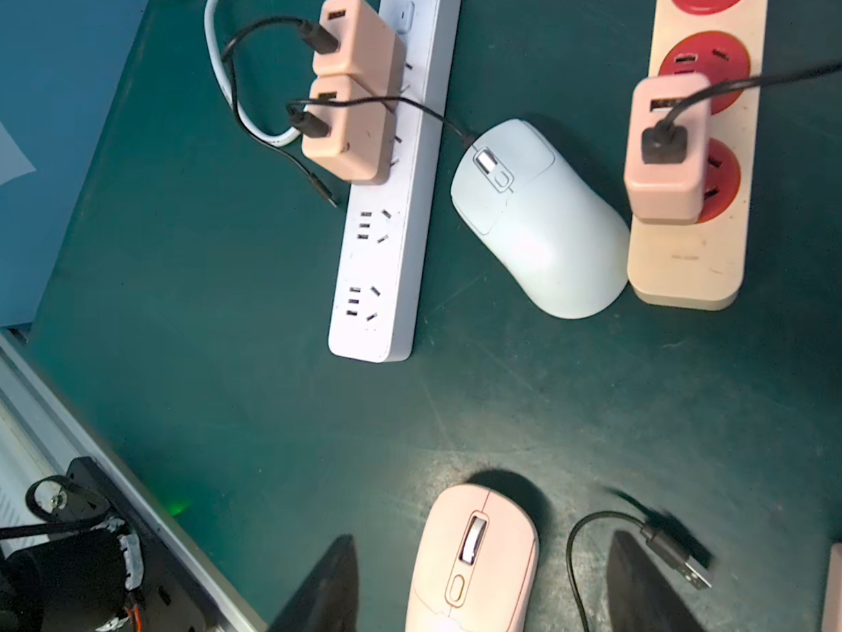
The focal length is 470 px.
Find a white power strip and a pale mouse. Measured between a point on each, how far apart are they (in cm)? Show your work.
White power strip: pixel (373, 319), depth ≈ 26.5 cm
Pale mouse: pixel (474, 569), depth ≈ 21.5 cm
Offset in the image plane ≈ 12.2 cm
Depth offset = 26.5 − 21.5 = 5.0 cm
Total distance = √(offset in the image plane² + depth offset²) = √(12.2² + 5.0²) = 13.2 cm
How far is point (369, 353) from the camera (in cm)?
26.3
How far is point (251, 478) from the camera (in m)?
0.321
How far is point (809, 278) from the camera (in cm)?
20.5
